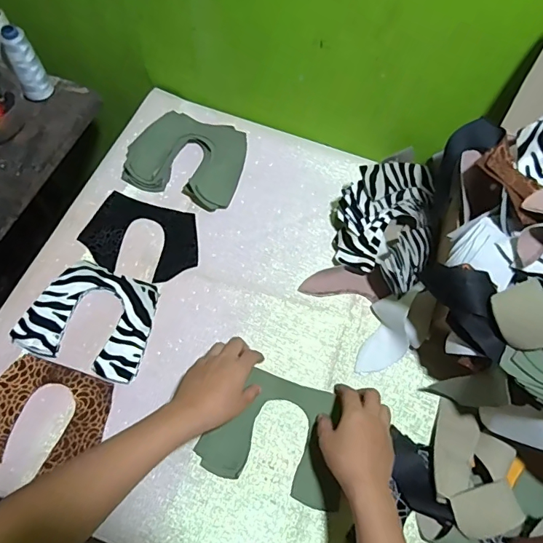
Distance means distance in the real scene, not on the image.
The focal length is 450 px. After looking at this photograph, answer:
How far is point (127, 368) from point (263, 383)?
0.545ft

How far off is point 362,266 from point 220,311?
0.198m

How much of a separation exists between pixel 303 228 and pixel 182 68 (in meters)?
0.318

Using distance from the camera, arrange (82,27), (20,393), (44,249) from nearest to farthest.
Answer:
(20,393) < (44,249) < (82,27)

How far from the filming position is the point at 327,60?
590 mm

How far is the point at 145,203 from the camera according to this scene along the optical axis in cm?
65.1

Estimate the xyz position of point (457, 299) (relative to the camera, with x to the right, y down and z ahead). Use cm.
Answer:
(19.1, 2.9, 46.0)

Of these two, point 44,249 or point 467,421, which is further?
point 44,249

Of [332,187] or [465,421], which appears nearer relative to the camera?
[465,421]

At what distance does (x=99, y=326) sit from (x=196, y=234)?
18.1 centimetres

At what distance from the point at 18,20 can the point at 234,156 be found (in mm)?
383

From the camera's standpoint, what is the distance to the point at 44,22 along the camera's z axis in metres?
0.675

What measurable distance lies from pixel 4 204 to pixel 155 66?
309mm

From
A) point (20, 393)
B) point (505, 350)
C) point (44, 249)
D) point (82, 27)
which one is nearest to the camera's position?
point (505, 350)

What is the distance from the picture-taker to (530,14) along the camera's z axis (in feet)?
1.552

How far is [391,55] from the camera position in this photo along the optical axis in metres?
0.552

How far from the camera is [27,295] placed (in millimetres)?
572

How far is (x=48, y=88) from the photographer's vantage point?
0.718 m

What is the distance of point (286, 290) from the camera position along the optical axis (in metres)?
0.610

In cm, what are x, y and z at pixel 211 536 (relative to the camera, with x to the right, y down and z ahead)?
(-6.5, 28.5, 48.4)

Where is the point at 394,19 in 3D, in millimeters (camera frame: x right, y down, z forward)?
(140, -287, 511)

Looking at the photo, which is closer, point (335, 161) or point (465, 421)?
point (465, 421)

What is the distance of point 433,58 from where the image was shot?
0.540 m
